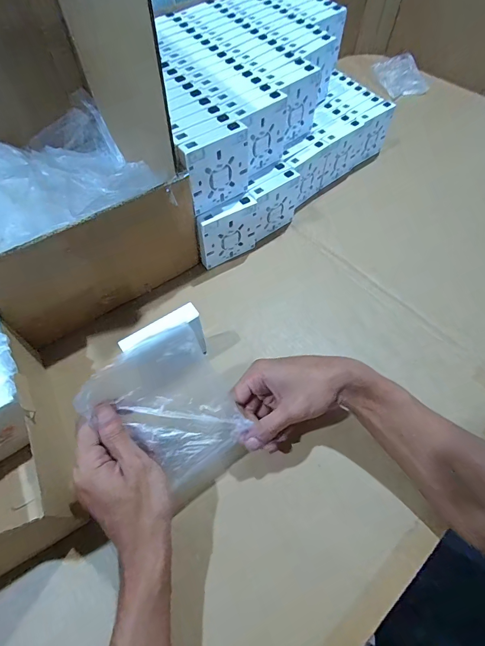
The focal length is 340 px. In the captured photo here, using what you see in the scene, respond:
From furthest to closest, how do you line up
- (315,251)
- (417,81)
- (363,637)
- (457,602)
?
(417,81), (315,251), (457,602), (363,637)

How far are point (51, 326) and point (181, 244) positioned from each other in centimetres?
18.7

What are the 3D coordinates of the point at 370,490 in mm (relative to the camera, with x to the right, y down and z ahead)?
(132, 174, 349)

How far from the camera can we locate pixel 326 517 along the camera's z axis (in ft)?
1.121

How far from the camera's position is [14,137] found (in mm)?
509

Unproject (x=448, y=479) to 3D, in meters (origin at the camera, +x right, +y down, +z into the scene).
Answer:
(0.187, 0.142, 0.306)

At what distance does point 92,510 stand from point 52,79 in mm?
573

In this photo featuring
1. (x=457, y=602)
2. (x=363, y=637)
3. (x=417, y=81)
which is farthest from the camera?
(x=417, y=81)

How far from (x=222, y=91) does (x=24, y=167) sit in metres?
0.284

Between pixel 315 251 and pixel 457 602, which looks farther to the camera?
pixel 315 251

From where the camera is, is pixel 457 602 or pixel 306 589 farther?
pixel 457 602

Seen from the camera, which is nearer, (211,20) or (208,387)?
(208,387)

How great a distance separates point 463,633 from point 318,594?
0.641ft

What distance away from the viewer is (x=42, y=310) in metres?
0.393

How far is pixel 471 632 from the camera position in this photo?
36.0 centimetres

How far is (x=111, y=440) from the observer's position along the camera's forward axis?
0.289m

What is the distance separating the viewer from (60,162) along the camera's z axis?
492 millimetres

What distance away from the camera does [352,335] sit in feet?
1.480

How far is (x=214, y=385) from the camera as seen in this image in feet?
1.084

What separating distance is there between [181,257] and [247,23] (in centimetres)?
40.4

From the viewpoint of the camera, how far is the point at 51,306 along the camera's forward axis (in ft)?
1.308

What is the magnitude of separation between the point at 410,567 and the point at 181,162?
473 mm

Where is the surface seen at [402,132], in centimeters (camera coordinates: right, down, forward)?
(38.3, -45.6, 80.8)
